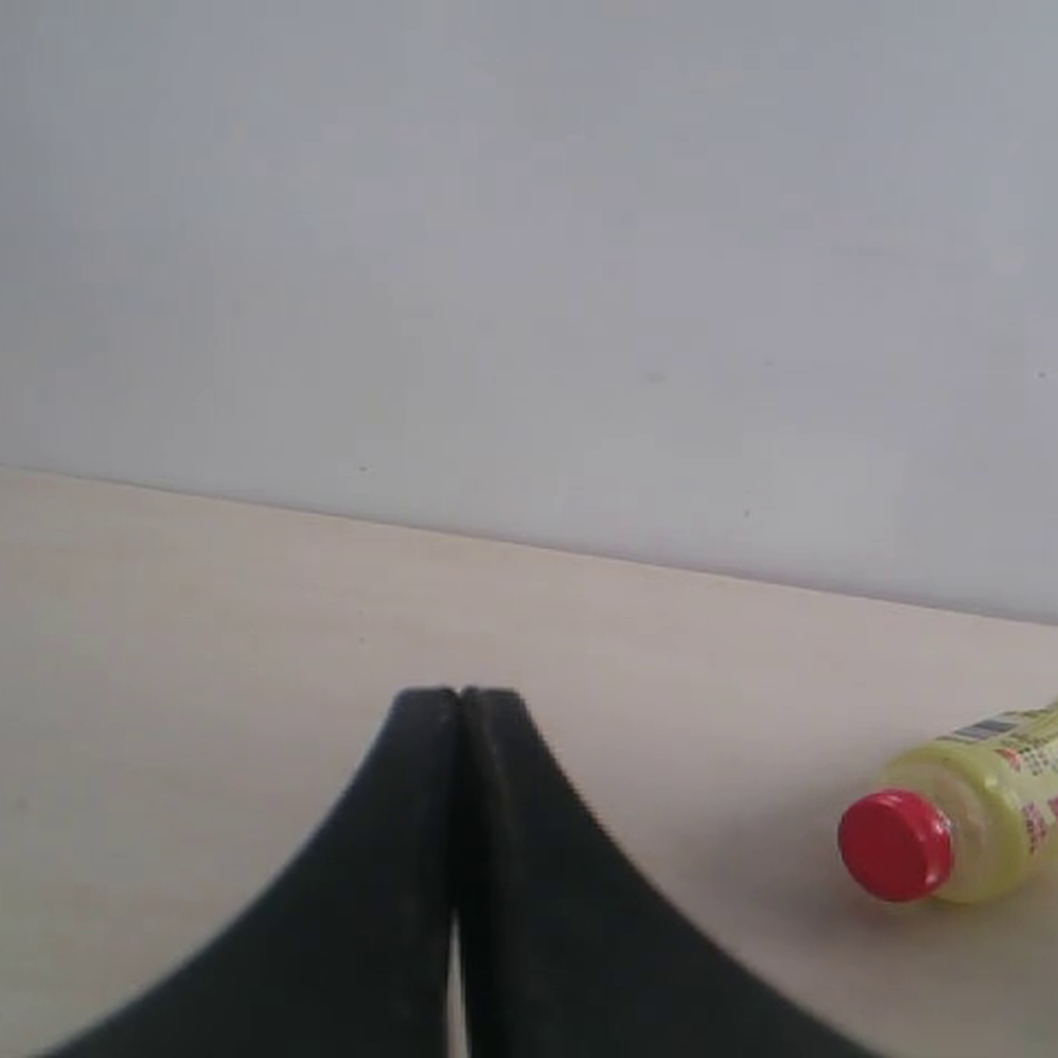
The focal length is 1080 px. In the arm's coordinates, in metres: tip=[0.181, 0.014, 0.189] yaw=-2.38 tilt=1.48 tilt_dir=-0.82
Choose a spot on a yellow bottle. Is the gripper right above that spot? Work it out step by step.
Yellow bottle: pixel (1015, 792)
Spot straight below the gripper: below the image
Gap right in the image: about 0.251 m
Gap up in the image: about 0.244 m
Image right, in the arm's axes = (cos(yaw), sin(yaw)) = (cos(-2.38), sin(-2.38)) = (-0.724, -0.690)
Image up, in the arm's axes = (-sin(yaw), cos(yaw)) = (0.690, -0.724)
Move = gap right * image right + gap up * image up = 0.251 * (-0.724, -0.690) + 0.244 * (0.690, -0.724) = (-0.013, -0.350) m
Target = tip + move = (0.181, 0.014) + (-0.013, -0.350) = (0.168, -0.336) m
Distance to move = sqrt((-0.013)^2 + (-0.350)^2) = 0.350 m
Lined up (within 0.02 m)? 0.350 >= 0.02, so no
